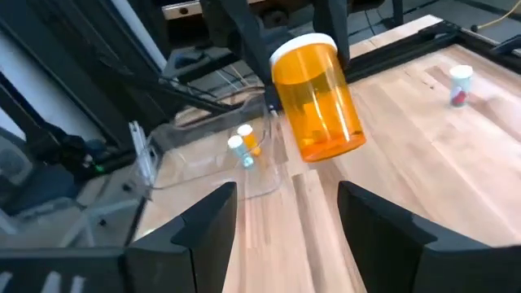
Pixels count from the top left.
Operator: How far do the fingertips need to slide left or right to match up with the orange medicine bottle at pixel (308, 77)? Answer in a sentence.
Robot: I'd say 1.2 cm right.
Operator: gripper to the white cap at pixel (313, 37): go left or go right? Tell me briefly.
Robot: Should be right.
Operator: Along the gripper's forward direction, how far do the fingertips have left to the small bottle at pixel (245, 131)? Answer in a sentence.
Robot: The small bottle at pixel (245, 131) is 38.9 cm ahead.
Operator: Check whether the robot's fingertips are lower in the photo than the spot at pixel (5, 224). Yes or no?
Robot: No.
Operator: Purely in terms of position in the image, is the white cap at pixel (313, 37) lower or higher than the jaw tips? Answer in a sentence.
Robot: The white cap at pixel (313, 37) is higher in the image.
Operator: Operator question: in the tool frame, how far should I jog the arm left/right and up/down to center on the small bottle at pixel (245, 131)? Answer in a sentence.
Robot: To center the small bottle at pixel (245, 131) on the tool axis, the gripper moves 5.1 cm left and 9.6 cm down.
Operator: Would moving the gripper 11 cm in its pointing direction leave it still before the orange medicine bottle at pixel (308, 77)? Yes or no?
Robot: no
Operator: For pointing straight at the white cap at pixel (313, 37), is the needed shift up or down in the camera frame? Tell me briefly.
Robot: In the picture, up.
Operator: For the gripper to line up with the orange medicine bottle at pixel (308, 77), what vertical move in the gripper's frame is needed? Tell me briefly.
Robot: Target offset 4.0 cm up.
